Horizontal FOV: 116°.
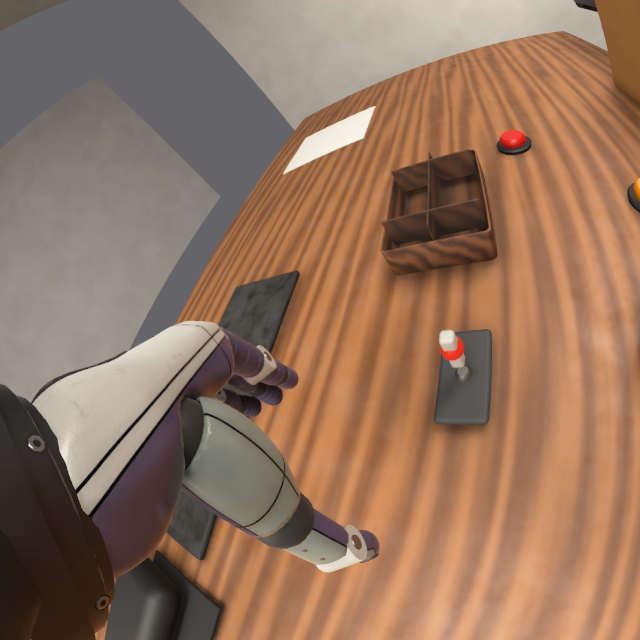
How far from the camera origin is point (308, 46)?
2292 millimetres

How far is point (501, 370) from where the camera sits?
11.81 inches

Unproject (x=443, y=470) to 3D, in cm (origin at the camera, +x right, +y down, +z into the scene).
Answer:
(12.6, 15.4, 28.0)

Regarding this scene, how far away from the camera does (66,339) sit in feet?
9.036

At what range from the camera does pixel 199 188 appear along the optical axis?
173.56 inches

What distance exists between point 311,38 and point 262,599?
3.649 metres

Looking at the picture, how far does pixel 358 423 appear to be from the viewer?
0.369 meters

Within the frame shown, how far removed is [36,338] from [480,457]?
3.924 meters

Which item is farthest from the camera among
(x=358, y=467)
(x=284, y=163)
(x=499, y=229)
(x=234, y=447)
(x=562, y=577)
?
(x=284, y=163)

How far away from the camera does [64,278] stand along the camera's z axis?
2770 millimetres

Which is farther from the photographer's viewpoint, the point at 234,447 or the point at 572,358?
the point at 572,358

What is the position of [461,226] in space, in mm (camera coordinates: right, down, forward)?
(195, -129, 392)

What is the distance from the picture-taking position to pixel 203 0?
186.5 cm

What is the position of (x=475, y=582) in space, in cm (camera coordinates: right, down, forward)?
(14.3, 24.2, 19.3)

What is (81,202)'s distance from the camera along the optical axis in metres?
2.919

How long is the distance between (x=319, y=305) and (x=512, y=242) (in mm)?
324

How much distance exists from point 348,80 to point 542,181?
10.163ft

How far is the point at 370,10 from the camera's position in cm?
183.5

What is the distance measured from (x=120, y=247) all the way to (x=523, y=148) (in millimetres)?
4180

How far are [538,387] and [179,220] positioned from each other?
471.6 cm

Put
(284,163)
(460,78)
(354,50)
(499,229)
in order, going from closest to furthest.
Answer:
(499,229) → (460,78) → (284,163) → (354,50)

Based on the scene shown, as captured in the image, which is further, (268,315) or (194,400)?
(268,315)
